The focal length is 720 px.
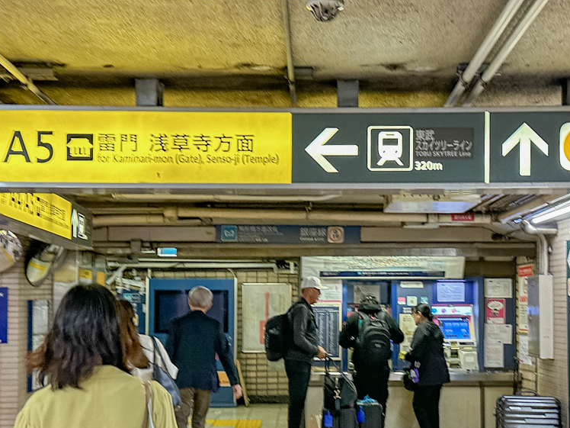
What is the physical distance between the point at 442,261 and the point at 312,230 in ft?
6.15

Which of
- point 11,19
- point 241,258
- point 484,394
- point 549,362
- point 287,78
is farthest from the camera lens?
point 241,258

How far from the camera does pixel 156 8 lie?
321cm

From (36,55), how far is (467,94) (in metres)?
2.41

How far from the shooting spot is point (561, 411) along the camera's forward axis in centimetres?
664

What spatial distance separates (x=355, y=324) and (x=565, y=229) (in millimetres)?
2637

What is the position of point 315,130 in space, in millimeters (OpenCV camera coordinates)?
(154, -411, 3634)

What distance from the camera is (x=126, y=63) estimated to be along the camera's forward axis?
3945 mm

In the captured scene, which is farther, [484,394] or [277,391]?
[277,391]

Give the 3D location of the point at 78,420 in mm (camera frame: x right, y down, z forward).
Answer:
(-614, 618, 2124)

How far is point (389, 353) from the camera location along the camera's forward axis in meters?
8.29

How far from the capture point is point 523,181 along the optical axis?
139 inches

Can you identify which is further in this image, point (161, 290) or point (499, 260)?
point (161, 290)

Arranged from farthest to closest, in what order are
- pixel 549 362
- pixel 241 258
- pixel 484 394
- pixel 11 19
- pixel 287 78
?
pixel 241 258, pixel 484 394, pixel 549 362, pixel 287 78, pixel 11 19

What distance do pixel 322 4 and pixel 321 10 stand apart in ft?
0.12

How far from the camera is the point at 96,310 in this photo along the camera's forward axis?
2261 millimetres

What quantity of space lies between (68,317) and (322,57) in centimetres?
214

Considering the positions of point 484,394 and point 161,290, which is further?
point 161,290

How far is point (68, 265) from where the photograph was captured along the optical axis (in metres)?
7.74

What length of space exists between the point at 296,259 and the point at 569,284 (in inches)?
202

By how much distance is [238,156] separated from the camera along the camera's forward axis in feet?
11.8

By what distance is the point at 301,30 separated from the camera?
3.45 m

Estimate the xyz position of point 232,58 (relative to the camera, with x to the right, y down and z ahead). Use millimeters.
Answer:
(-270, -810, 3857)
